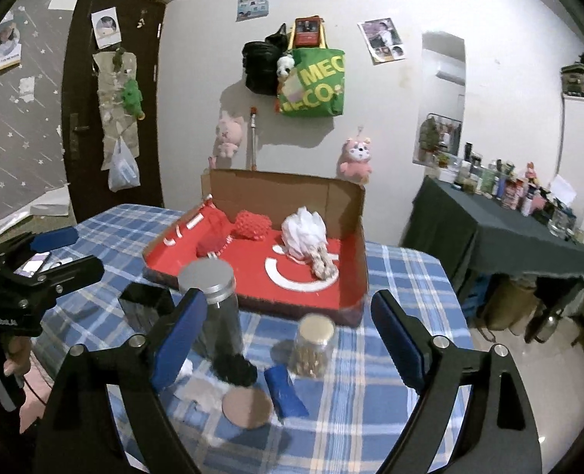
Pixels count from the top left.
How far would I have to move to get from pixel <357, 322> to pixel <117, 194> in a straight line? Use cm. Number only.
155.9
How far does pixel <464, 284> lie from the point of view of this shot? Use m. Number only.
0.771
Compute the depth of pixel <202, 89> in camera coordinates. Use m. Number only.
1.246
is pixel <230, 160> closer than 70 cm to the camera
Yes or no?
No
